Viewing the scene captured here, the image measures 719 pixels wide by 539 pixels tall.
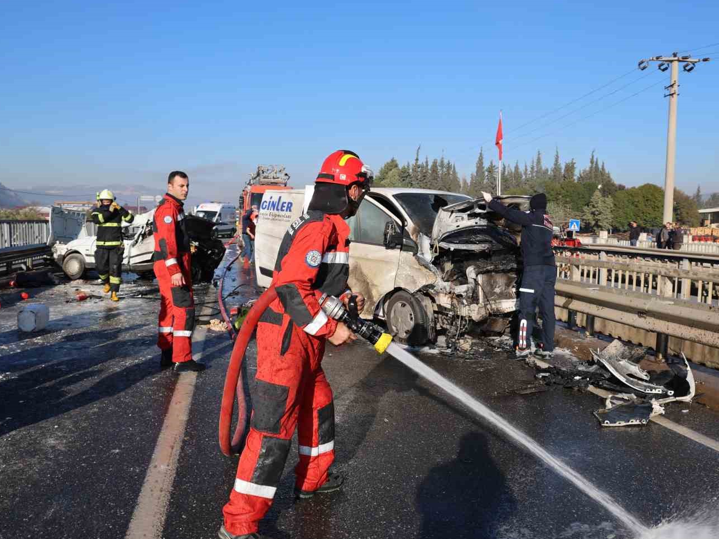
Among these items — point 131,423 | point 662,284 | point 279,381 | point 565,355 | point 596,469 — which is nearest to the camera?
point 279,381

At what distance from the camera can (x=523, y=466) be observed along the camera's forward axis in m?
4.11

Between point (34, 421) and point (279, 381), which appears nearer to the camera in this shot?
point (279, 381)

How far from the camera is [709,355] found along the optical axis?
6.32m

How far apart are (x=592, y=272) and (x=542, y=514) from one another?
975 centimetres

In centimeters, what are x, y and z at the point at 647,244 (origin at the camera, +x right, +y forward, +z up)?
(1282, 2734, 109)

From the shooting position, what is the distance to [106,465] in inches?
165

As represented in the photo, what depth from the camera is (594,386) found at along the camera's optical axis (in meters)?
6.08

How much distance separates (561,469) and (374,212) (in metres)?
5.16

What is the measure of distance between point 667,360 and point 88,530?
604 cm

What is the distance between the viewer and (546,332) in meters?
7.37

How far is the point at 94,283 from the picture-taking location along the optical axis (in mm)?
14945

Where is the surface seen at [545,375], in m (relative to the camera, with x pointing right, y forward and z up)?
(1.90, 6.33, -1.09)

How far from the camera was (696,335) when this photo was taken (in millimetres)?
5952

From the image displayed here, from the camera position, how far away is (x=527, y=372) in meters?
6.75

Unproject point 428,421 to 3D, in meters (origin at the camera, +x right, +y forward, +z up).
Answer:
(0.56, 5.06, -1.23)

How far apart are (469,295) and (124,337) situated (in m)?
4.59

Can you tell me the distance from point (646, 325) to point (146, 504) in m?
5.38

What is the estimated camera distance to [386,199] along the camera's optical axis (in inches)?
341

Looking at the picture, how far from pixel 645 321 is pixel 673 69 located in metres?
23.6

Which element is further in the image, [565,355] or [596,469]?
[565,355]

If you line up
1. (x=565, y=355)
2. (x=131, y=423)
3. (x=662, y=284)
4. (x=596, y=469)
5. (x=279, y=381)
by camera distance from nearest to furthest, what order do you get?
1. (x=279, y=381)
2. (x=596, y=469)
3. (x=131, y=423)
4. (x=565, y=355)
5. (x=662, y=284)
